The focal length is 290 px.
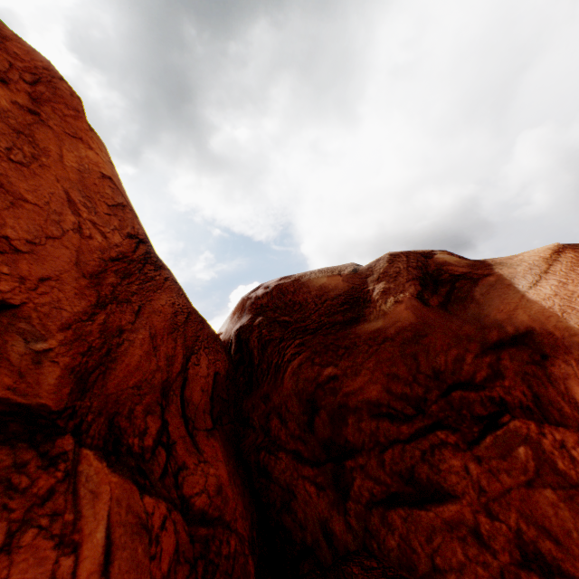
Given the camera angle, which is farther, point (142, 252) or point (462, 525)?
point (142, 252)

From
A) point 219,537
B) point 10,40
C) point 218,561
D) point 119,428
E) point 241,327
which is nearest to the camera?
point 119,428

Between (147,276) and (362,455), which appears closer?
(362,455)

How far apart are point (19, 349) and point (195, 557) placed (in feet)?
17.6

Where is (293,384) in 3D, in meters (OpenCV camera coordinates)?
(0.14, 3.27, 10.00)

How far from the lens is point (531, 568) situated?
578 cm

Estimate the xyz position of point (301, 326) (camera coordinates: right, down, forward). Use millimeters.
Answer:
(505, 1514, 11961)

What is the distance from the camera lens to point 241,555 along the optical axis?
22.7 ft

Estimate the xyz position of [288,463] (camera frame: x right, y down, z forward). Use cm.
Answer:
(-4, 545, 905)

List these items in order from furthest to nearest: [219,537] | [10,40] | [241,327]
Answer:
[241,327] → [10,40] → [219,537]

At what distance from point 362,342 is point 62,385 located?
8.00 metres

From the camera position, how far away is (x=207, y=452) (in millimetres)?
7875

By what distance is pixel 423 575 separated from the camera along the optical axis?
21.4ft

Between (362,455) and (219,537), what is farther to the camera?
(362,455)

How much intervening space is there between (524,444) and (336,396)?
4.52m

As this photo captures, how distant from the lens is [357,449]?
26.2ft

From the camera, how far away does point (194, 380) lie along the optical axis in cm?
912

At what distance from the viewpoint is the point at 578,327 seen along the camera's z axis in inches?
275

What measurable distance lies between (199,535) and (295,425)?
12.4ft

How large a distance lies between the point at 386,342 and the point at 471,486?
4078 millimetres

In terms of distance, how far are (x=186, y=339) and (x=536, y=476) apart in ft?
31.2

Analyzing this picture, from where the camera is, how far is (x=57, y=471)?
4.05 metres

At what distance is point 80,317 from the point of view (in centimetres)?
638
